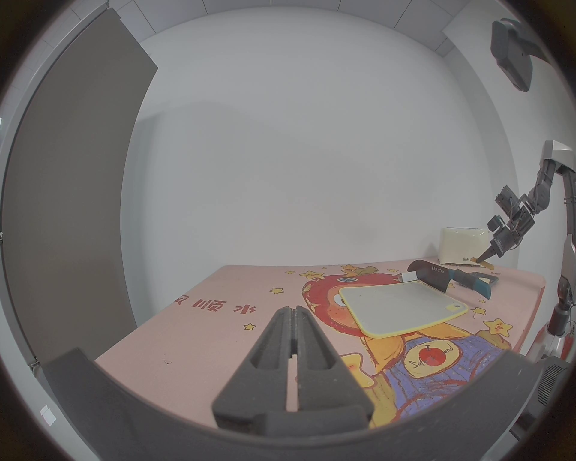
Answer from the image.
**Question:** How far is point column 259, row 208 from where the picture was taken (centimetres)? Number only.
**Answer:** 61.7

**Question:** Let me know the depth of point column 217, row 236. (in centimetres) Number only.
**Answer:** 61.5

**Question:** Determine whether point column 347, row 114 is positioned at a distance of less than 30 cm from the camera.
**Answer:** Nope.

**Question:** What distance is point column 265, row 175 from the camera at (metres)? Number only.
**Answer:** 0.613

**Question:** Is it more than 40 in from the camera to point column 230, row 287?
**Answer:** Nope.

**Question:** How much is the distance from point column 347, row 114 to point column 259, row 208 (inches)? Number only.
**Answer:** 23.8

